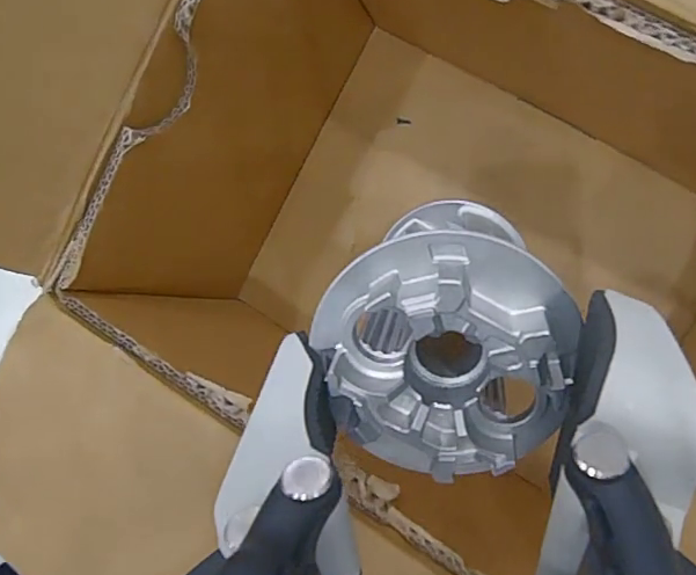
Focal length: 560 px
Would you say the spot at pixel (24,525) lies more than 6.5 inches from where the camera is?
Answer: yes
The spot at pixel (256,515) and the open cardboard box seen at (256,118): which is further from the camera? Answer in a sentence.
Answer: In terms of distance to the camera, between the spot at pixel (256,515) and the open cardboard box seen at (256,118) the larger belongs to the open cardboard box seen at (256,118).
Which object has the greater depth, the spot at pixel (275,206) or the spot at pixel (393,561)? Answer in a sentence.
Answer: Measured from the camera, the farther of the spot at pixel (275,206) and the spot at pixel (393,561) is the spot at pixel (275,206).
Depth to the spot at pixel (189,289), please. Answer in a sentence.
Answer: The camera sees the spot at pixel (189,289) at a depth of 15.6 inches.
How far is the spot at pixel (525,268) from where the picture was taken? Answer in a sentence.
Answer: From where the picture was taken, the spot at pixel (525,268) is about 4.3 inches away.
